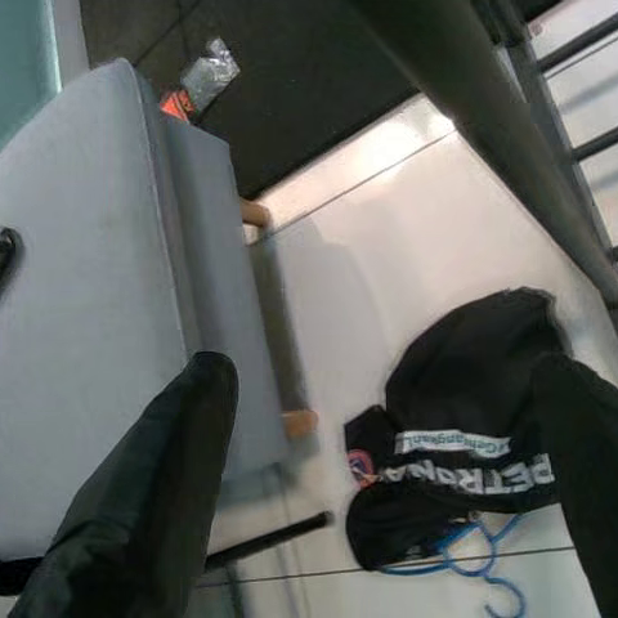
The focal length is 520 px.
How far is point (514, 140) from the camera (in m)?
0.127
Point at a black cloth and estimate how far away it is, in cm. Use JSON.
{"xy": [452, 449], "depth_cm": 62.4}
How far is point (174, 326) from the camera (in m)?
0.537
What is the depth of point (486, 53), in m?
0.102
